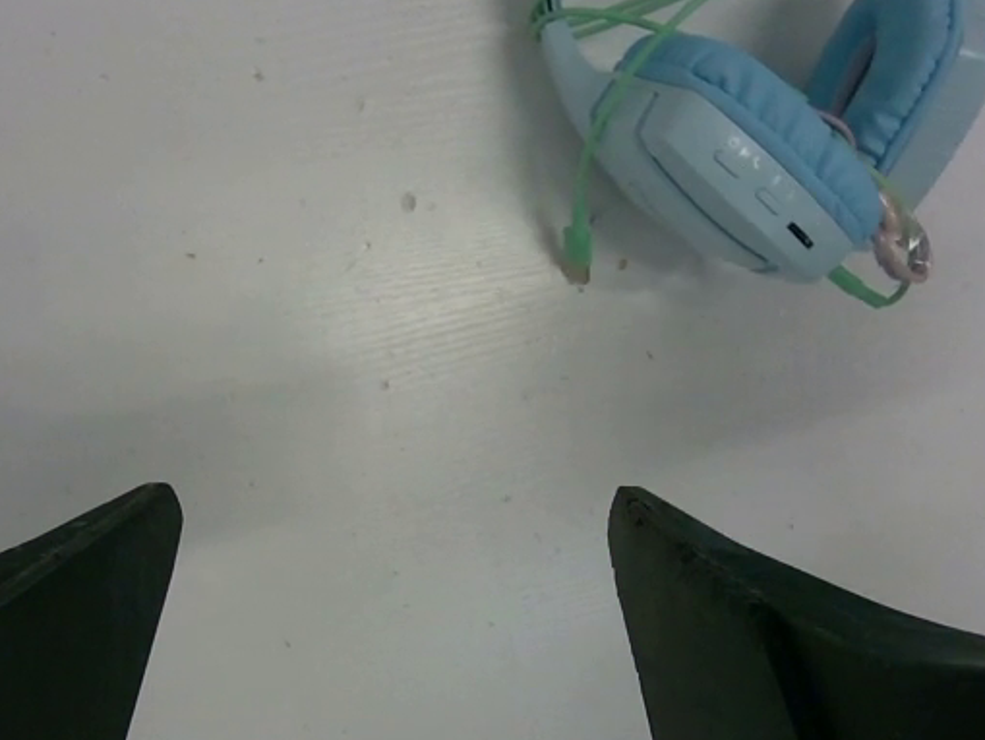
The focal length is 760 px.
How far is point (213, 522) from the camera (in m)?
0.336
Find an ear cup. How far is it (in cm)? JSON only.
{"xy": [875, 78], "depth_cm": 28.9}
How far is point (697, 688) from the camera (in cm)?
10.1
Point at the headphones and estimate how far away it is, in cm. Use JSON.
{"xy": [776, 177], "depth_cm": 26.2}
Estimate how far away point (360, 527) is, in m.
0.350
